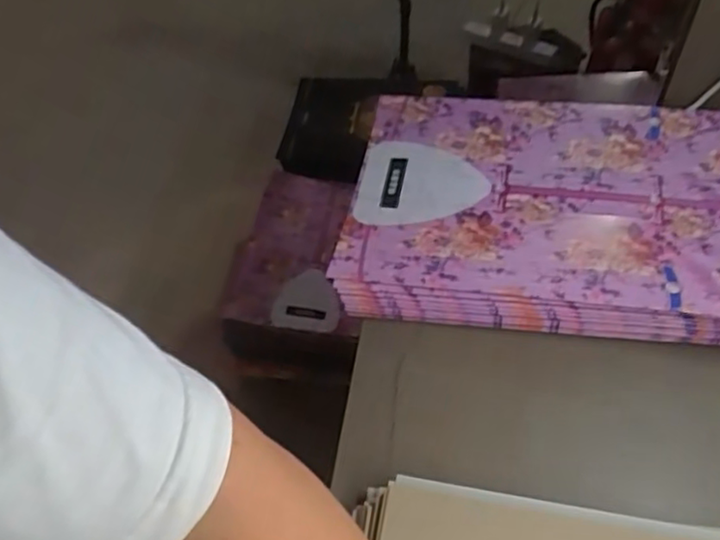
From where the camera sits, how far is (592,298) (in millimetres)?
577

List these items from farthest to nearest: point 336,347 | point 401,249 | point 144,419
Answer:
point 336,347 → point 401,249 → point 144,419

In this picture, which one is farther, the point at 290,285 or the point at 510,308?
the point at 290,285

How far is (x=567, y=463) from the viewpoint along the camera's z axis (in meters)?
0.528

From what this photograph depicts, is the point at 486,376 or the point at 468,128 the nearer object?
the point at 486,376

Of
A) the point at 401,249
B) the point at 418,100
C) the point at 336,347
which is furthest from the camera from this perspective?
the point at 336,347

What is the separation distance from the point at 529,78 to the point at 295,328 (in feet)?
2.797

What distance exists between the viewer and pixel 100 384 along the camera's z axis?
0.228 metres

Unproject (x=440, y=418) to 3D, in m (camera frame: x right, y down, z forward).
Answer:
(0.068, 0.125, 0.545)

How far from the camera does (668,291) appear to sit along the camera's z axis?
22.53 inches

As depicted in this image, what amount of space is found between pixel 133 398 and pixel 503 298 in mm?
416

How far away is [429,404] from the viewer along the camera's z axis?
0.552 metres

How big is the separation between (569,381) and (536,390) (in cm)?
3.2

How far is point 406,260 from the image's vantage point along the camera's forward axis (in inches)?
24.89

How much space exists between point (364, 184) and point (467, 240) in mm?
144

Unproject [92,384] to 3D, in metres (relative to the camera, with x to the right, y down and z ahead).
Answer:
(-0.090, 0.039, 0.226)

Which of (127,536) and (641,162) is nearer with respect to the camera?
(127,536)

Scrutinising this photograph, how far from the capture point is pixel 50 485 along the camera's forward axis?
0.215 m

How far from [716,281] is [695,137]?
0.205 m

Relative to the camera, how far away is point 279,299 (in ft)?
4.157

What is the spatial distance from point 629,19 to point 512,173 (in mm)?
1203

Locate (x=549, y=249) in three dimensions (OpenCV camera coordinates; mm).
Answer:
(184, -20, 622)

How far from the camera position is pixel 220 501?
0.844 ft
